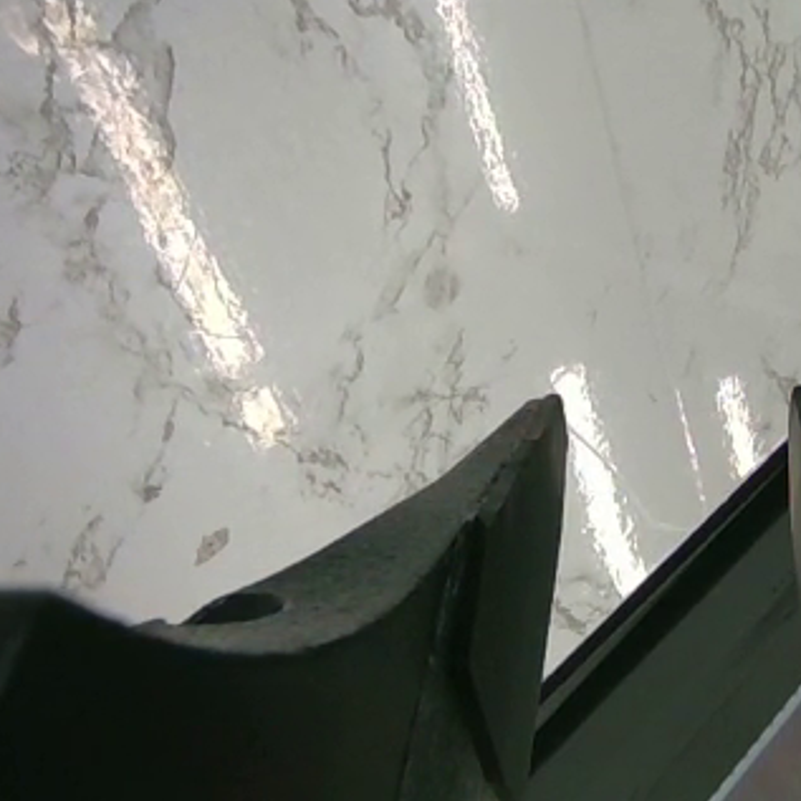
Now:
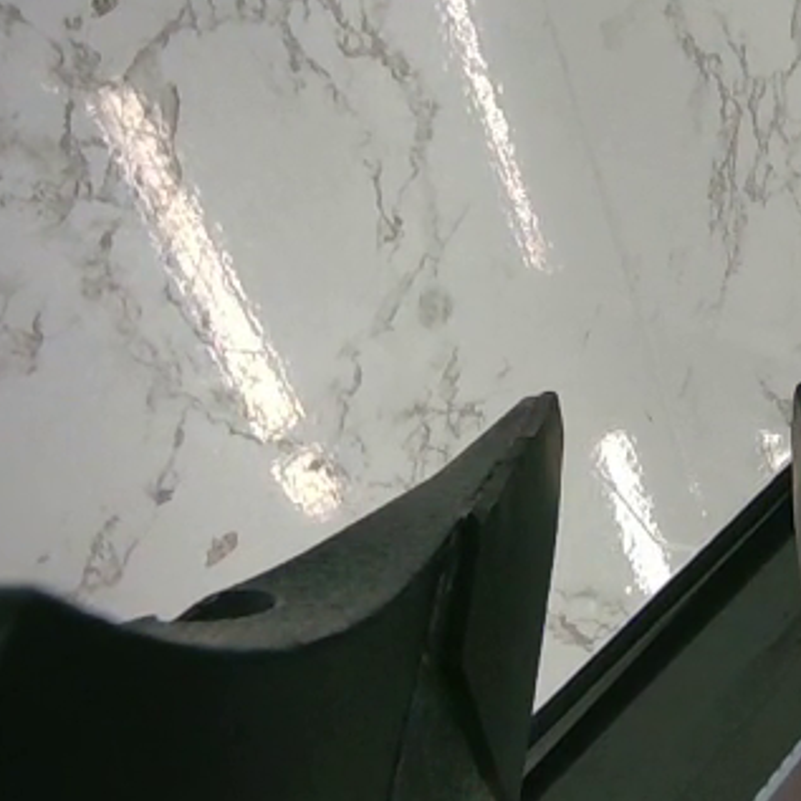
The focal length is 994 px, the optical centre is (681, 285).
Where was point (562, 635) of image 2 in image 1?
[556, 620]
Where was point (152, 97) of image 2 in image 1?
[145, 58]
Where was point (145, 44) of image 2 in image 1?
out of view
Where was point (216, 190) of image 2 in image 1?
[212, 162]
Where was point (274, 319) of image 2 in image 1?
[272, 302]
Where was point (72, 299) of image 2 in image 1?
[53, 283]
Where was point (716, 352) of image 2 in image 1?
[721, 330]
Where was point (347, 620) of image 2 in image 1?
on the gripper
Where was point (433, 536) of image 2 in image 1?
on the gripper
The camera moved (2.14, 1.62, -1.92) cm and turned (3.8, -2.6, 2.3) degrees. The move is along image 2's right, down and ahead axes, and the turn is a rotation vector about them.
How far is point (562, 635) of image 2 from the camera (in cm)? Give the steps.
In image 1: (556, 620)
Lens distortion: small
Corrected for the turn = (556, 620) rotated by (-3.8, 2.6, -2.3) degrees = (614, 698)
Shift in y = 698 - 635 = 63 px
Pixels from centre = 698 - 285 = 413 px
Depth = (focal length * move down - pixels from centre * move ahead) / shift = (994 * 1.62 - 413 * (-1.92)) / 63 = (1610.28 - (-792.96)) / 63 = 2403.24 / 63 = 38.1 cm
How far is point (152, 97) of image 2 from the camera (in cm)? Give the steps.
In image 1: (145, 58)
Lens distortion: small
Corrected for the turn = (145, 58) rotated by (-3.8, 2.6, -2.3) degrees = (201, 151)
Shift in y = 151 - 97 = 54 px
Pixels from centre = 151 - 285 = -134 px
Depth = (focal length * move down - pixels from centre * move ahead) / shift = (994 * 1.62 - (-134) * (-1.92)) / 54 = (1610.28 - 257.28) / 54 = 1353 / 54 = 25.1 cm
